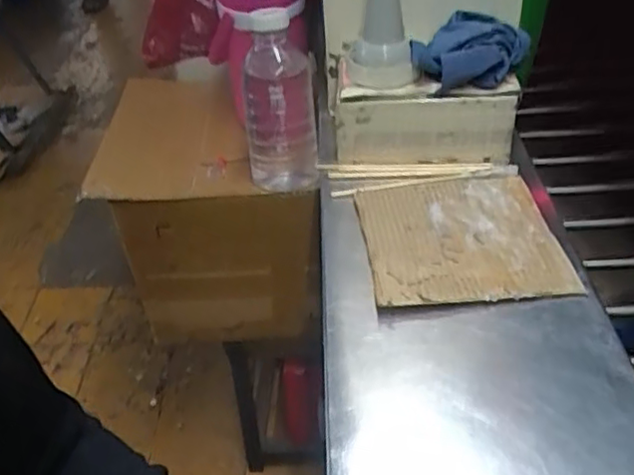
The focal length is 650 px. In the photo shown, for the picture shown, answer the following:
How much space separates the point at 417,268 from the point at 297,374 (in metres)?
0.639

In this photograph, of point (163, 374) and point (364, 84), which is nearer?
point (364, 84)

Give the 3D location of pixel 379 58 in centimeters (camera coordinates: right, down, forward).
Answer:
(6.7, -19.3, 69.8)

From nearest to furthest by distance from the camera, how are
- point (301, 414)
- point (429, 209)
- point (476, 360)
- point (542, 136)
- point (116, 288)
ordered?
point (476, 360), point (429, 209), point (542, 136), point (301, 414), point (116, 288)

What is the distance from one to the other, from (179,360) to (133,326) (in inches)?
7.62

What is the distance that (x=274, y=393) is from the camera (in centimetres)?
139.4

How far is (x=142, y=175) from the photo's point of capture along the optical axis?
3.264ft

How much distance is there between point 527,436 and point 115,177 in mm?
765

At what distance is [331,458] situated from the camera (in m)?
0.453

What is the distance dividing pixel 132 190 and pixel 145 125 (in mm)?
121

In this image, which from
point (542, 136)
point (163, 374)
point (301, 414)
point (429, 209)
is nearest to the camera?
point (429, 209)

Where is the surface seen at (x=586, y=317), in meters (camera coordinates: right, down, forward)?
(0.226, 0.067, 0.541)

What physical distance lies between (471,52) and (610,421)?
39.5 cm

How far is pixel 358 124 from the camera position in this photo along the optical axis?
703 millimetres

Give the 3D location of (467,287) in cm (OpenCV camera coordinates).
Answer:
(13.2, 4.4, 56.7)

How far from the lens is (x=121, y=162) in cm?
102.8

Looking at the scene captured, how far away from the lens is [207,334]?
1.042 meters

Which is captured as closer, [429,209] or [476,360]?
[476,360]

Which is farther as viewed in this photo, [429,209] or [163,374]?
[163,374]

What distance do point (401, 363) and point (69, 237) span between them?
1712 millimetres

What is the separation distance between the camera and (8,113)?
263.4 centimetres

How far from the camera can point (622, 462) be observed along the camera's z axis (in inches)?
17.51

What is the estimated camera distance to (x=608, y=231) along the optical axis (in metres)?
0.714
